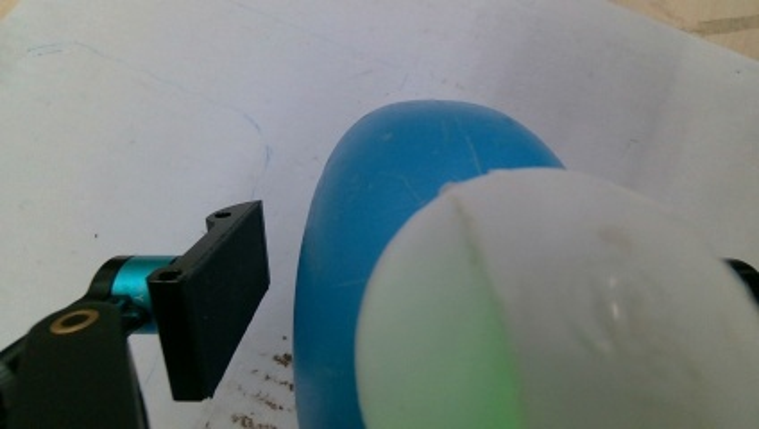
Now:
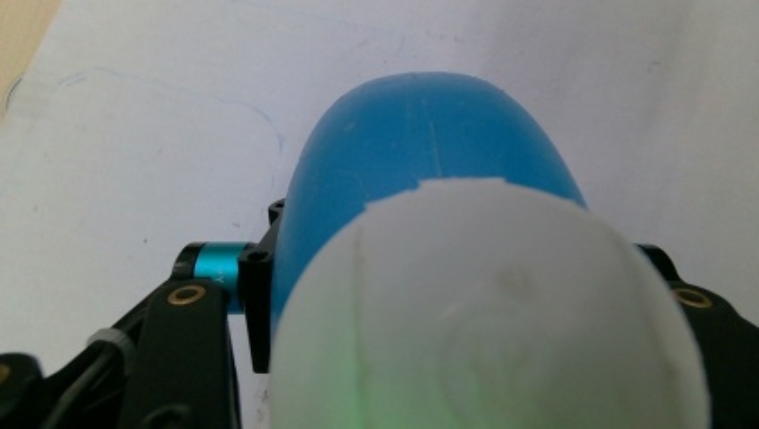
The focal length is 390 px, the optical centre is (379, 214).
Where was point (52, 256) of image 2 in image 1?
out of view
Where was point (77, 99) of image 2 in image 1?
[47, 71]
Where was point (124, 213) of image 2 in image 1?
[77, 202]
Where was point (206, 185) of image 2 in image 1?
[179, 185]
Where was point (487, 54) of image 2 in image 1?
[485, 105]
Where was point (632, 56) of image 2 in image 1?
[614, 130]
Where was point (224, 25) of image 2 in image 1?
[228, 28]
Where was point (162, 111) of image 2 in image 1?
[143, 101]
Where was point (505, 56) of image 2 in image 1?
[501, 109]
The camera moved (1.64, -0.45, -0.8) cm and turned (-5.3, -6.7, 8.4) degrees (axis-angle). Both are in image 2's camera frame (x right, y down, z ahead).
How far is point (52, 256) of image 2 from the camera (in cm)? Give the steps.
In image 1: out of view, so can't triangulate
Depth ~ 24.9 cm
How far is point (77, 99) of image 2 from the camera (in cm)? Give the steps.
In image 1: (47, 71)
Lens distortion: small
With the camera's turn undone = (47, 71) rotated by (5.3, 6.7, -8.4) degrees = (92, 88)
Shift in x = 92 - 77 = 15 px
Pixels from centre = 92 - 379 = -287 px
Depth = (focal length * move right - pixels from centre * move ahead) / shift = (390 * 1.64 - (-287) * (-0.8)) / 15 = (639.6 - 229.6) / 15 = 410 / 15 = 27.3 cm
